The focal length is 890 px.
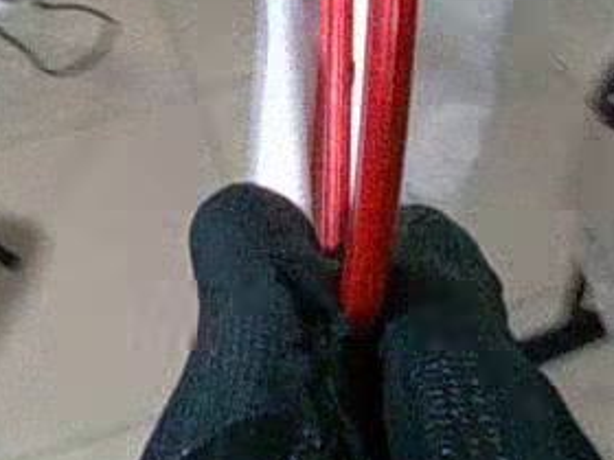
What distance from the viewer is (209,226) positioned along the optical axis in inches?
3.56

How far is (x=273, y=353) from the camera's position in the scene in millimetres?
68

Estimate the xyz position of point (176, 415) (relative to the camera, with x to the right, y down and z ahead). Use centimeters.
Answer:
(-1.0, 1.4, 6.7)

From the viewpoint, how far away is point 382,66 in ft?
0.218

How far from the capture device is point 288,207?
9.5 cm

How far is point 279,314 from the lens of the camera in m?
0.072

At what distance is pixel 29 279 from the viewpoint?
1.145m

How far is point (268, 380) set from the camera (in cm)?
6.6

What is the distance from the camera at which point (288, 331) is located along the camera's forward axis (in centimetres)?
7.0

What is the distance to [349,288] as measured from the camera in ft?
0.243
